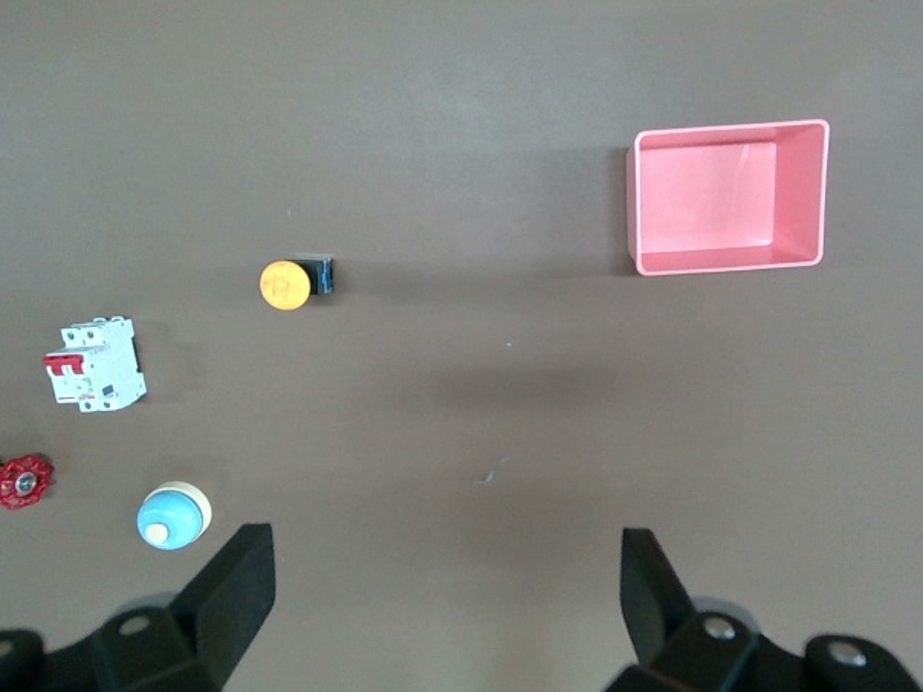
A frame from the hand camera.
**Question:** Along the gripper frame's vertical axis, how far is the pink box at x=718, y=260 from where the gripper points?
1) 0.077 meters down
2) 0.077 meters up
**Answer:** 2)

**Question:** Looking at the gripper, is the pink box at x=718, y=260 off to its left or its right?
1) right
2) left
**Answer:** 1)

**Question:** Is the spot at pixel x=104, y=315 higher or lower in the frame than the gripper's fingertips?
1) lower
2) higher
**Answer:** 2)

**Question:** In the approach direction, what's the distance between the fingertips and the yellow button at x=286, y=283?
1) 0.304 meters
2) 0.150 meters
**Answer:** 1)

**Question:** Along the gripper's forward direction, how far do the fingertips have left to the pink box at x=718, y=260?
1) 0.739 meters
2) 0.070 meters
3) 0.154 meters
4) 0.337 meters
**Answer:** 4)

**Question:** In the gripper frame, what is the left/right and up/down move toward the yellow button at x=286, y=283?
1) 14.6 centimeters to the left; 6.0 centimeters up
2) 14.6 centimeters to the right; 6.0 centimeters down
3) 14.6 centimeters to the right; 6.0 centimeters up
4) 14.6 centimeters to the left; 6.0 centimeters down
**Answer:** 1)

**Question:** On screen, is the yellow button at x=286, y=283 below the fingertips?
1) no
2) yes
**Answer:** 1)

